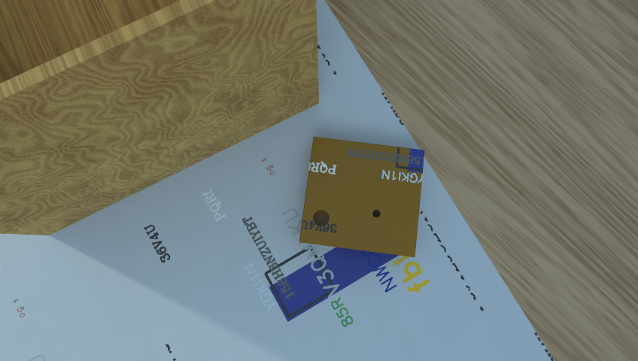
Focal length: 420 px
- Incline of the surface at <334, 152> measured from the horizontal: 0 degrees
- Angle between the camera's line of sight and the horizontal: 81 degrees
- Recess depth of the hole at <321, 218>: 1 centimeter
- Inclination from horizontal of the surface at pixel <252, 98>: 90 degrees
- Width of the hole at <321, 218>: 1 centimeter
